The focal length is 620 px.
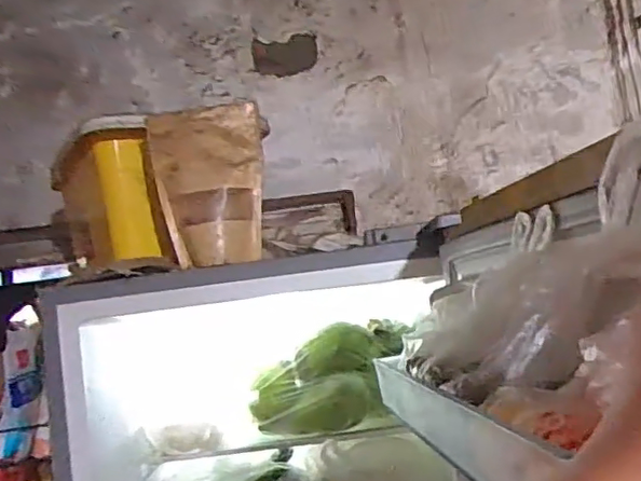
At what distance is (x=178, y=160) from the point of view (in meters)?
0.777

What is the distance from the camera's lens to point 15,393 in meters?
0.871

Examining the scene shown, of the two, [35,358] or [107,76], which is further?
[107,76]

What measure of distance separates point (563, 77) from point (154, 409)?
1.082 metres

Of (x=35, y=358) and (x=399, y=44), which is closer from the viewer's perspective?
(x=35, y=358)

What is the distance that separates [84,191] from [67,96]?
460 millimetres

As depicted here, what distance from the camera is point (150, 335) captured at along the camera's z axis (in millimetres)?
858

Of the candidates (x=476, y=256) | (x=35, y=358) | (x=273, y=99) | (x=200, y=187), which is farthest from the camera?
(x=273, y=99)

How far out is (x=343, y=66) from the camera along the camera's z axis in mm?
1356

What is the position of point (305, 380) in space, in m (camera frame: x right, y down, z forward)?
(-0.021, 0.203, 0.905)

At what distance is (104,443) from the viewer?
797mm

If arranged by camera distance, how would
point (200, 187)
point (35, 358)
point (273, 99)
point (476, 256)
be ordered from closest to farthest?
point (476, 256) < point (200, 187) < point (35, 358) < point (273, 99)

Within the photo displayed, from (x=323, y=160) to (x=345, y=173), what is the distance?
56 millimetres

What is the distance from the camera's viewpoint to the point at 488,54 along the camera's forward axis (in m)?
1.359

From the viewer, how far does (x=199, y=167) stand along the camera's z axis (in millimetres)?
781

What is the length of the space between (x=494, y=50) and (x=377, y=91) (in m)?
0.273

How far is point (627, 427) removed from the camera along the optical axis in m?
0.163

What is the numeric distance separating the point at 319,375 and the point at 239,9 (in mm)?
858

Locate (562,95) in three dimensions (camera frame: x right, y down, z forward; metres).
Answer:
(0.528, -0.316, 1.358)

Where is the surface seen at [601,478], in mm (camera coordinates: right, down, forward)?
(73, 62, 162)

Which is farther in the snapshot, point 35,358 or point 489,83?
point 489,83

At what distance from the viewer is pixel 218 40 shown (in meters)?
1.357

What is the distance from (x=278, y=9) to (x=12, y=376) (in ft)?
3.016
